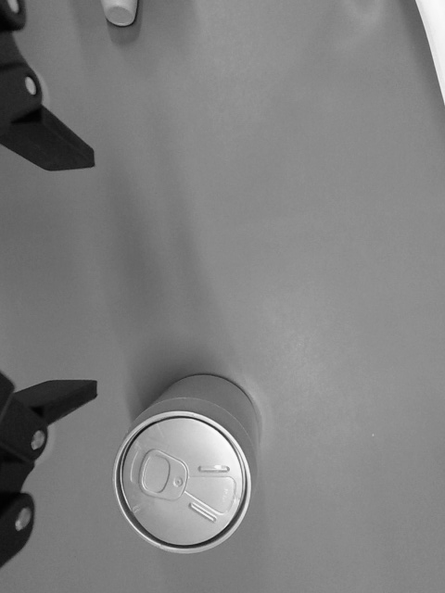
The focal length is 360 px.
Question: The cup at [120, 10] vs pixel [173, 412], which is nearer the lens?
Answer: pixel [173, 412]

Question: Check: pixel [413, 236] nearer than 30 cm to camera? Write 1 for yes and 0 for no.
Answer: 0

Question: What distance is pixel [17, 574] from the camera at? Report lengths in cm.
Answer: 64

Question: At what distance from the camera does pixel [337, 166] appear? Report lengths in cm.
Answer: 61

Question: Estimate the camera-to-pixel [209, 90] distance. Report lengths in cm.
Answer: 65

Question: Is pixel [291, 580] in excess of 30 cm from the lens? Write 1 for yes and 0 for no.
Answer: 1

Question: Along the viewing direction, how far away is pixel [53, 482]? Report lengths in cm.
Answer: 64

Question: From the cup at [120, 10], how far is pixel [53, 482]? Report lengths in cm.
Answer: 85

